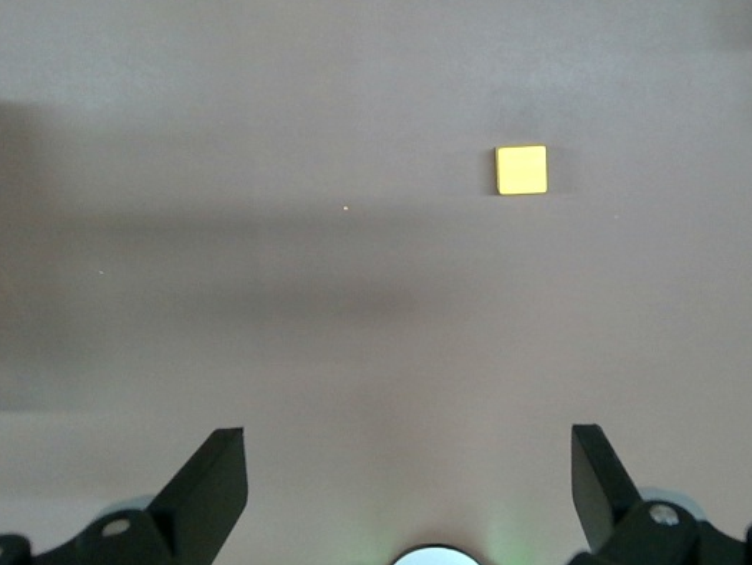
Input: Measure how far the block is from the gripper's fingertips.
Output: 17.7 inches
